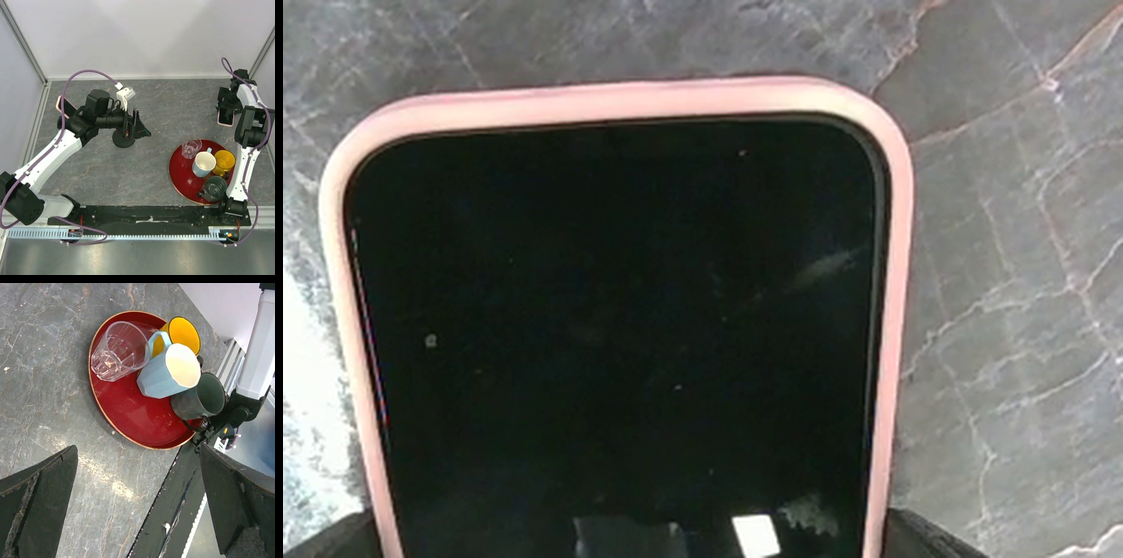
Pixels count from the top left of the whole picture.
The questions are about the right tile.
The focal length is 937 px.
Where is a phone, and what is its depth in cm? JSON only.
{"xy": [623, 428], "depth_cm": 13.4}
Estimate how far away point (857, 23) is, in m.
0.120
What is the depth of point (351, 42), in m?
0.119
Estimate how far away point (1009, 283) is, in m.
0.137
